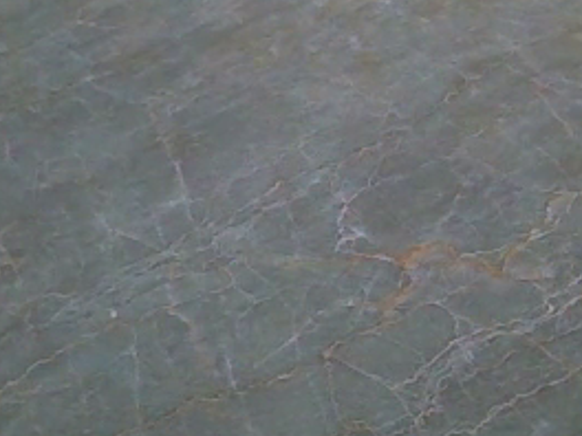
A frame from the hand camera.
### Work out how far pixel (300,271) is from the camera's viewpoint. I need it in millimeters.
254 mm.

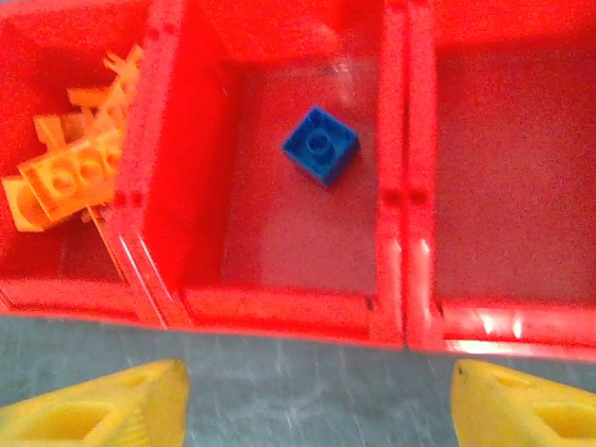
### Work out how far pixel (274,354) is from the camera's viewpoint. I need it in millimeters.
233 mm.

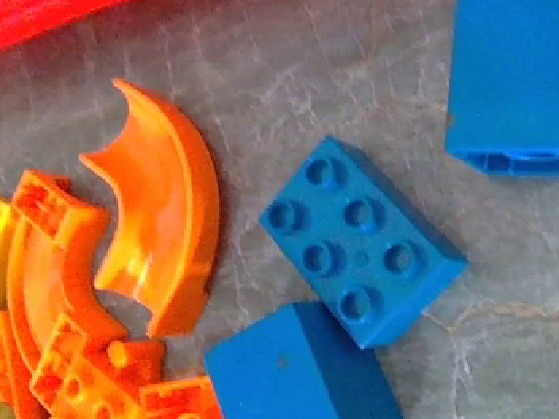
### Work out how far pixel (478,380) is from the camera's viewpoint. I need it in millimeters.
155 mm.

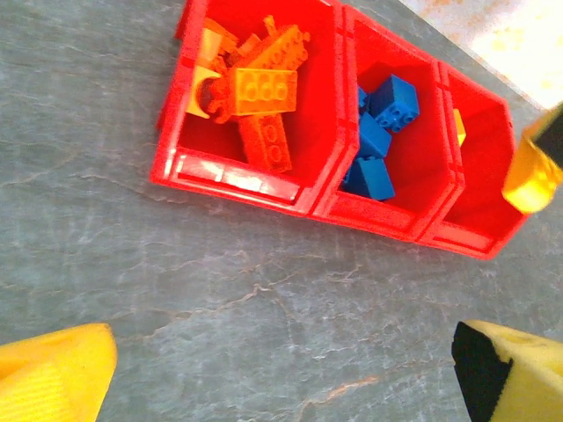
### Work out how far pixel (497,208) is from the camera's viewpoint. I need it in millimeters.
374 mm.

